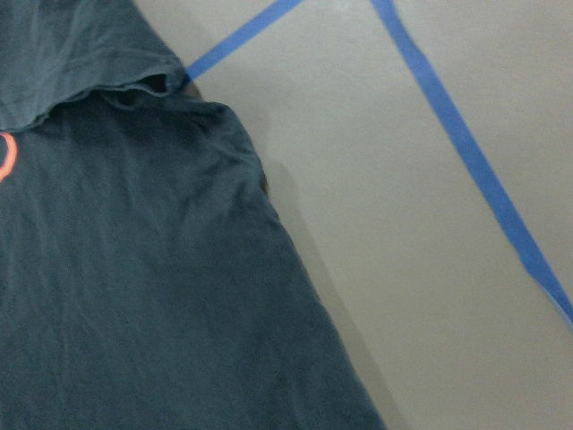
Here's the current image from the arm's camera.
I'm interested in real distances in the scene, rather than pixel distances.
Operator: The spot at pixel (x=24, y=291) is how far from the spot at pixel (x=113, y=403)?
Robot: 10 cm
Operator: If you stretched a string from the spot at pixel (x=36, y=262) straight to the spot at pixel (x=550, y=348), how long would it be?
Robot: 31 cm
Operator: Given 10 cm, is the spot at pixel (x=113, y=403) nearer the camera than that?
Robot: no
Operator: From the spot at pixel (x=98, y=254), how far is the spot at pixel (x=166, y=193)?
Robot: 6 cm
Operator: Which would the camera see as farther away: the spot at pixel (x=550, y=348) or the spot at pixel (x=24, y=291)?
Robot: the spot at pixel (x=24, y=291)
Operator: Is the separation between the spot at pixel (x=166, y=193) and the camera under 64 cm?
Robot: yes
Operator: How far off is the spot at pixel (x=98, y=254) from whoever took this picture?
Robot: 27 cm
